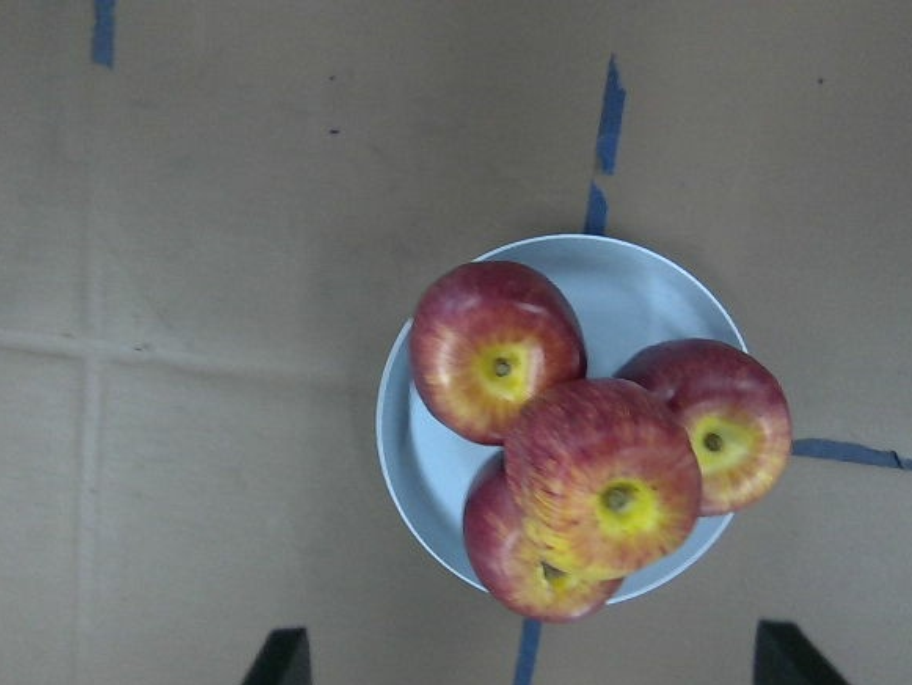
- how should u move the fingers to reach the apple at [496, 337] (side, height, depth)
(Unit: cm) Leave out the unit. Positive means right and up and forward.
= [-0.4, 6.1, 12.9]
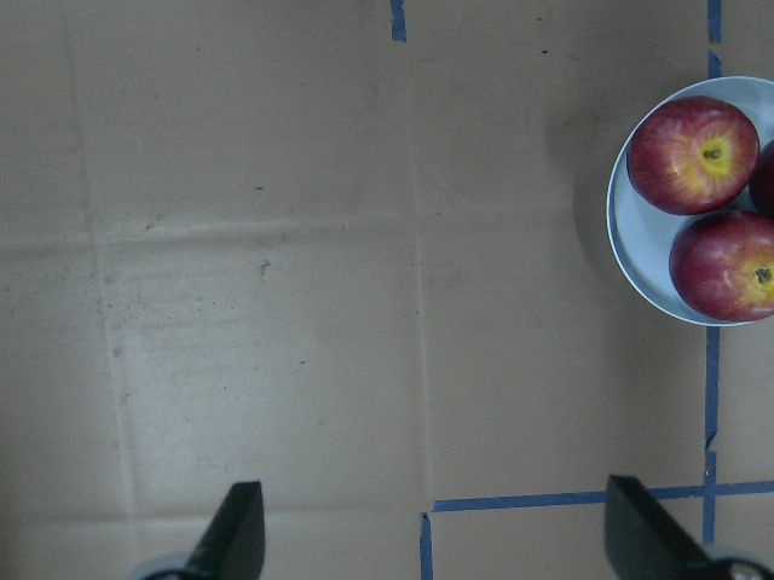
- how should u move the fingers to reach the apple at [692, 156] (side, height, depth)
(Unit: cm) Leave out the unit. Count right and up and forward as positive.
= [17.9, 12.3, 21.2]
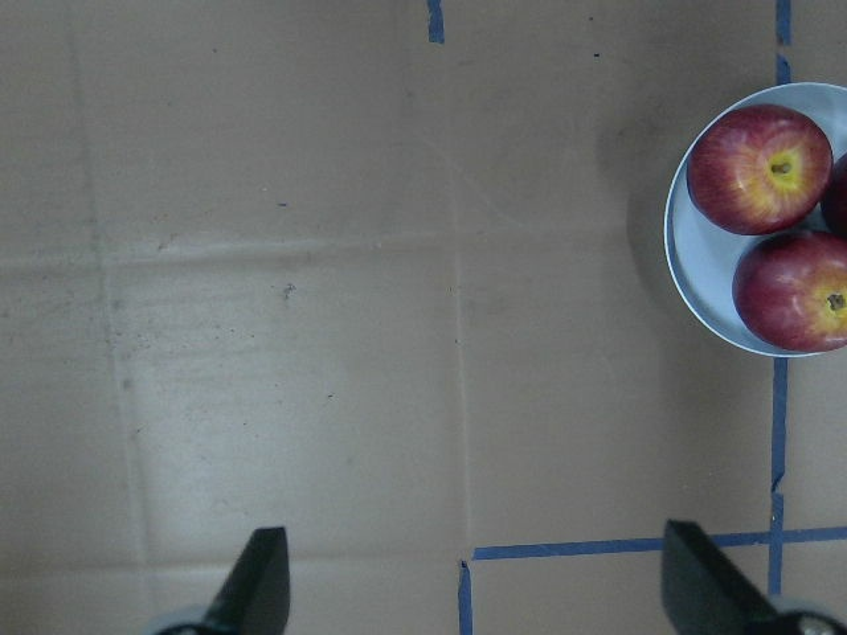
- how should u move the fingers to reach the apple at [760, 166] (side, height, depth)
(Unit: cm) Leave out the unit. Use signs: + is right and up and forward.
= [17.9, 12.6, 21.0]
